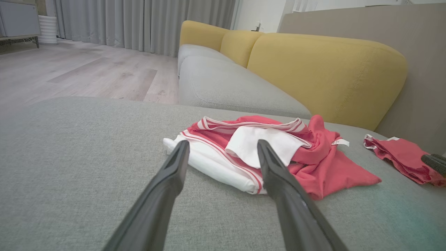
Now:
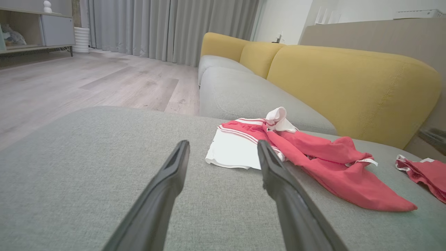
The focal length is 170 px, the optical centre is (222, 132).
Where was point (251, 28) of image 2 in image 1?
[230, 16]
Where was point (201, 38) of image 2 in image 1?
[180, 27]
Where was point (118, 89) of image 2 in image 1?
[91, 81]
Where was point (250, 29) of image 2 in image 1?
[229, 17]
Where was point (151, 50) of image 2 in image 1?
[126, 40]
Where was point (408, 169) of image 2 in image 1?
[375, 147]
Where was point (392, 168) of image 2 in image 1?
[360, 147]
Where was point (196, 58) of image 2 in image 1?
[175, 48]
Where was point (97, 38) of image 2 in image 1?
[66, 27]
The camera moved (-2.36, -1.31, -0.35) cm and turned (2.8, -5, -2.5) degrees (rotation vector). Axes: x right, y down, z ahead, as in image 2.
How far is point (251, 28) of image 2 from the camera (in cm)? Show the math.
Match in image 1: (230, 16)
Lens distortion: small
Corrected for the turn = (230, 16) rotated by (-2.8, 5, 2.5) degrees = (249, 28)
Disparity in x = 249 − 251 = -2 px, too small to triangulate
Depth ≈ 333.2 cm
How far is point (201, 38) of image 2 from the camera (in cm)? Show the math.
Match in image 1: (180, 27)
Lens distortion: small
Corrected for the turn = (180, 27) rotated by (-2.8, 5, 2.5) degrees = (201, 38)
Disparity in x = 201 − 201 = 0 px, too small to triangulate
Depth ≈ 329.1 cm
